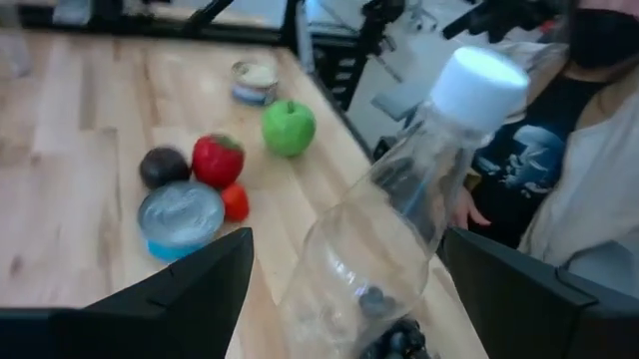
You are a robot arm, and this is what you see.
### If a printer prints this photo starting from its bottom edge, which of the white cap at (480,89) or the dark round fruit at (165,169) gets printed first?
The dark round fruit.

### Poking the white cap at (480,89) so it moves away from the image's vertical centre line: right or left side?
Left.

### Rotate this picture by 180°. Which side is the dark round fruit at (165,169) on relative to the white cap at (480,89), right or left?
Right.

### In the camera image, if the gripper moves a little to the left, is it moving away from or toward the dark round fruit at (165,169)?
Toward.

